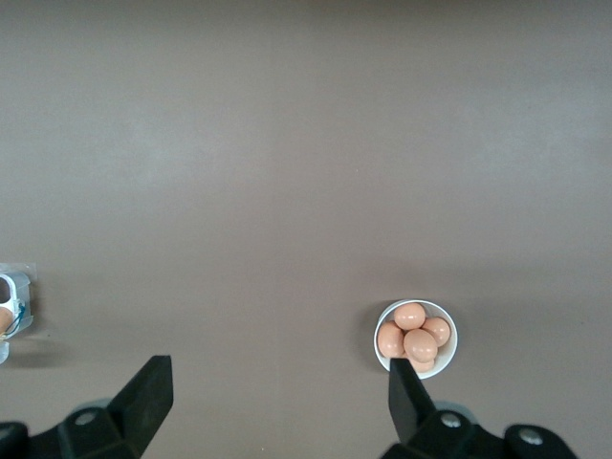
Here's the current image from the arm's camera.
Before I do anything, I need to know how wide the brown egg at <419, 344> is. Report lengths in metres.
About 0.041 metres across.
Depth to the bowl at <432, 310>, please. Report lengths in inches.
Its depth is about 21.5 inches.
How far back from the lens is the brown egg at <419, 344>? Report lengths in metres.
0.500 metres.
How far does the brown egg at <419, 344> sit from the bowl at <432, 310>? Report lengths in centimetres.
approx 6.8 centimetres
